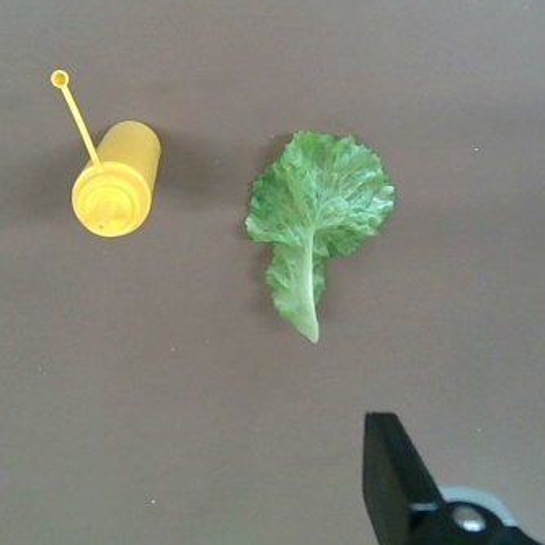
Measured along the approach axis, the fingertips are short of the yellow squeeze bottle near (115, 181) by 8 inches.
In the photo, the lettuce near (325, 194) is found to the right of the gripper.
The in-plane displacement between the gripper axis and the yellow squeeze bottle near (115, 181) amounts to 2 inches to the left and 2 inches up.
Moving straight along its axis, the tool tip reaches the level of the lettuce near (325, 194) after 14 inches.
